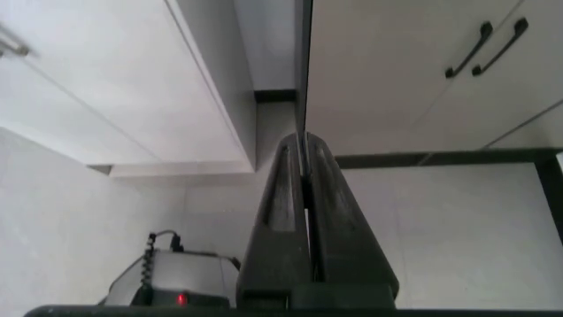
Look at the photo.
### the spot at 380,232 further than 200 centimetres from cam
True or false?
False

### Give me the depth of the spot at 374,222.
About 108.2 centimetres

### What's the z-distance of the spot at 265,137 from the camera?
About 120.9 centimetres

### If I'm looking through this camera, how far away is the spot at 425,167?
About 111.5 centimetres

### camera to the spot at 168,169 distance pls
About 111.3 centimetres

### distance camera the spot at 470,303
About 101.7 centimetres

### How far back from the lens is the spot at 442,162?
About 107.0 centimetres

